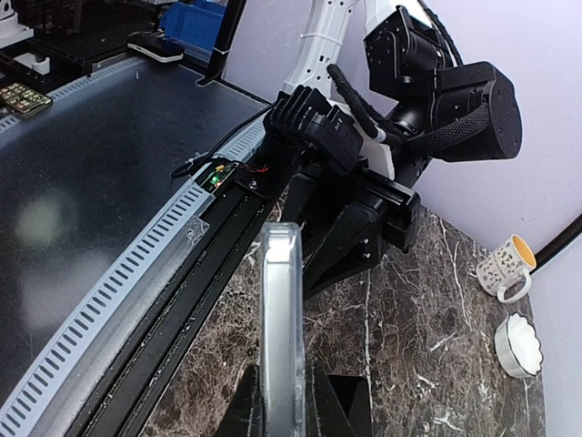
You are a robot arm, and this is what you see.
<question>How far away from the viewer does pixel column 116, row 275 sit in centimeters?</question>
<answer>32.0cm</answer>
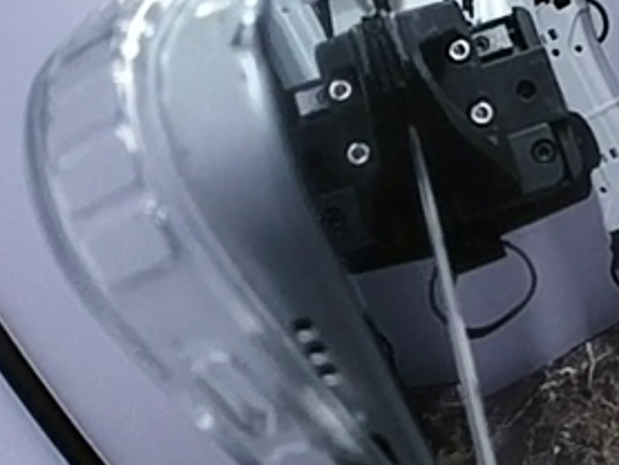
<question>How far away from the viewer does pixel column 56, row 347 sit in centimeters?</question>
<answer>98.4cm</answer>
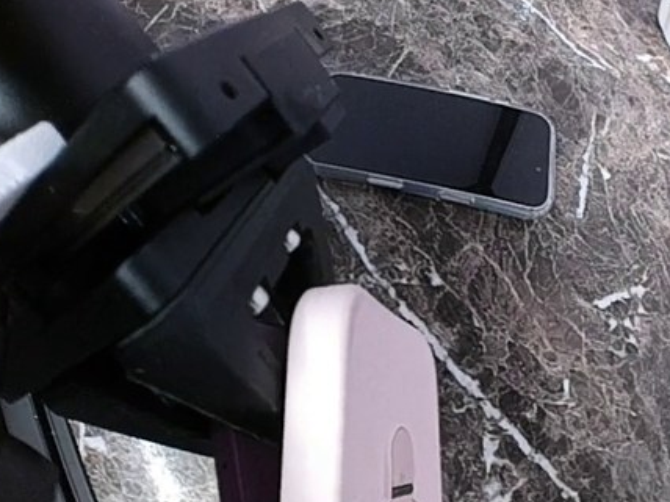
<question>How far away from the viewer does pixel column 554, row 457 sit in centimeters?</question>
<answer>25.4cm</answer>
